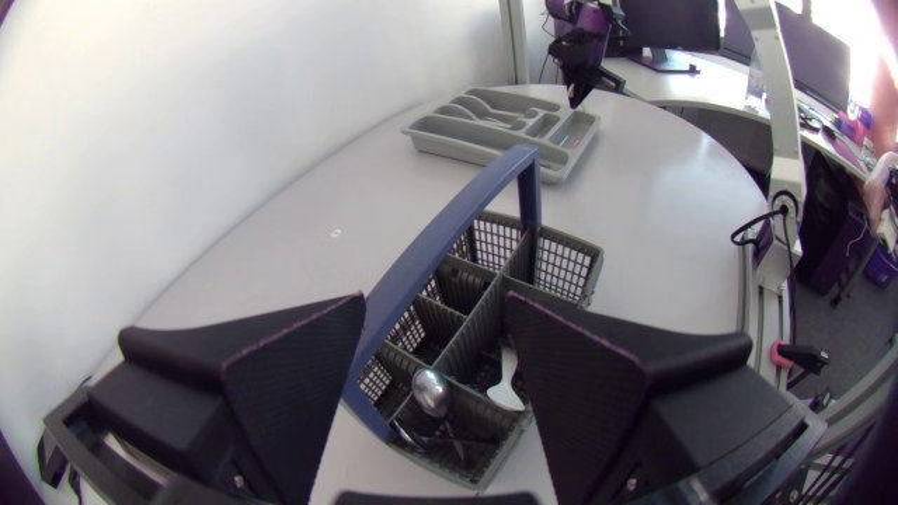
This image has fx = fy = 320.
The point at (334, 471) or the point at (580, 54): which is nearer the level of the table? the point at (334, 471)
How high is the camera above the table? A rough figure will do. approx. 326 mm
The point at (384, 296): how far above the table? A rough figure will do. approx. 216 mm
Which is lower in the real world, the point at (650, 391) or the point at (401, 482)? the point at (401, 482)
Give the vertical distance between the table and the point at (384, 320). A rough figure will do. approx. 214 mm
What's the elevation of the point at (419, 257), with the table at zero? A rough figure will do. approx. 218 mm
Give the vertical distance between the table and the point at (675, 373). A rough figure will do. approx. 279 mm
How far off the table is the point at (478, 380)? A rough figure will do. approx. 26 mm
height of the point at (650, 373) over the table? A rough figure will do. approx. 280 mm
